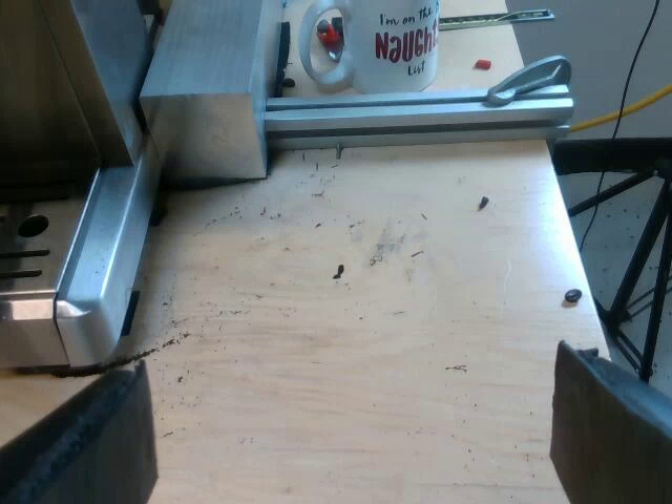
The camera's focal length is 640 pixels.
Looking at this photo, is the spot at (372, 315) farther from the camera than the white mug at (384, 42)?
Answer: no
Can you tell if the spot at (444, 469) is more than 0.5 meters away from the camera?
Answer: no
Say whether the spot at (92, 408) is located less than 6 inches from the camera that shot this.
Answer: yes
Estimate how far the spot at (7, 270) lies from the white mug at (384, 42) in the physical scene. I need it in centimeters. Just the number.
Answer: 32.1
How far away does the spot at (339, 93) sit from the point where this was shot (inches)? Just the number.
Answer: 22.0
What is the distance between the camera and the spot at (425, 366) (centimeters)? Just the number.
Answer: 37.8
